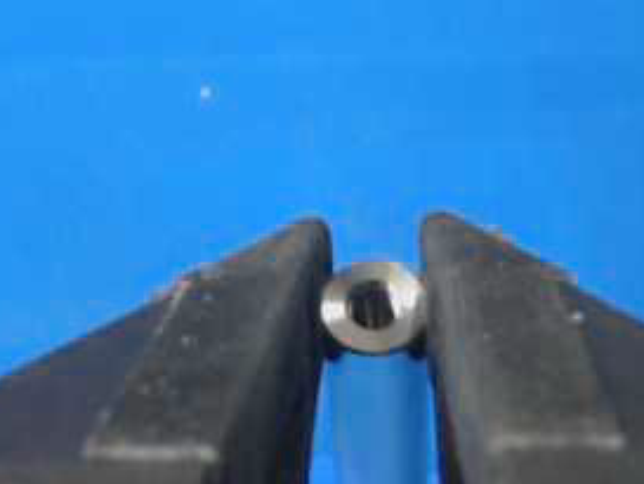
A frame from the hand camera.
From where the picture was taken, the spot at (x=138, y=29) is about 0.341 m away.
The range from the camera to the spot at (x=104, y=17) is 0.342 m.
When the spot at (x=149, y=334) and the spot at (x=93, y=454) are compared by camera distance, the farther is the spot at (x=149, y=334).
